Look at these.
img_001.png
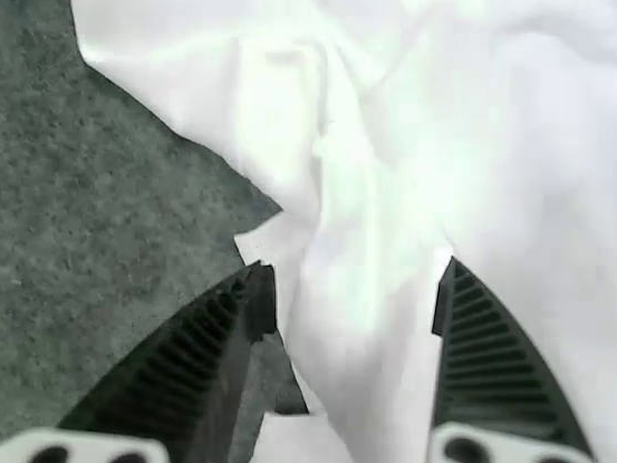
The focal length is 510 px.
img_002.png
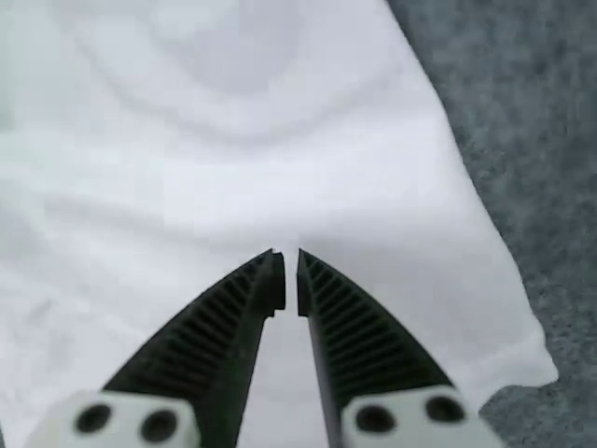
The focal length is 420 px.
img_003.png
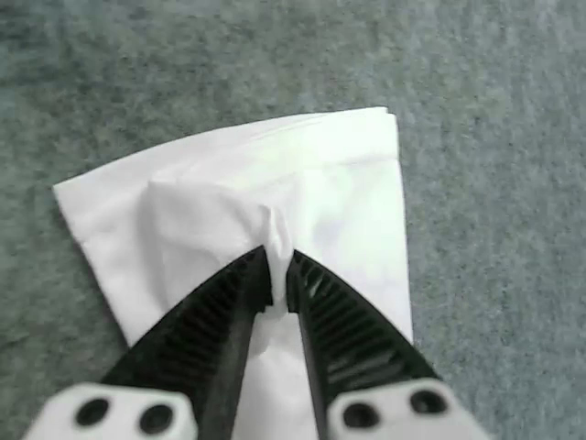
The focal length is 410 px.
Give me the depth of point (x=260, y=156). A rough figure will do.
It's 16 centimetres away.

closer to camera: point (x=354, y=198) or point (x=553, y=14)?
Point (x=354, y=198), by the look of it.

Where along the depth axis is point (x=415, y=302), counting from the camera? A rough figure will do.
Close to 18 centimetres.

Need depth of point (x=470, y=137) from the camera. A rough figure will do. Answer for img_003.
The camera is 20 centimetres from point (x=470, y=137).

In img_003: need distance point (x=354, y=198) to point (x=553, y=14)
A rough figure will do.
Best guess: 17 centimetres.

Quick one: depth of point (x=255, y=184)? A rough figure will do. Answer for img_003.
16 centimetres from the camera.

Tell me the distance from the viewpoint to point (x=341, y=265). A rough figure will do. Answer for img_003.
I'd estimate 17 centimetres.

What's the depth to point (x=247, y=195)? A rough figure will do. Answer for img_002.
Estimated at 15 centimetres.

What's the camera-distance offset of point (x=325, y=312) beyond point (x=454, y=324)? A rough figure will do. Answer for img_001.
Approximately 6 centimetres.

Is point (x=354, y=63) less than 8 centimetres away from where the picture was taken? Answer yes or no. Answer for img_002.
No

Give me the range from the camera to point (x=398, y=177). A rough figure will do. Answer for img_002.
14 centimetres or so.

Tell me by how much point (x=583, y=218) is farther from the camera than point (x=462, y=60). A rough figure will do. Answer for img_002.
Close to 2 centimetres.

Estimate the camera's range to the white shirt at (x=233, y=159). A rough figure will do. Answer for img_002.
Close to 14 centimetres.

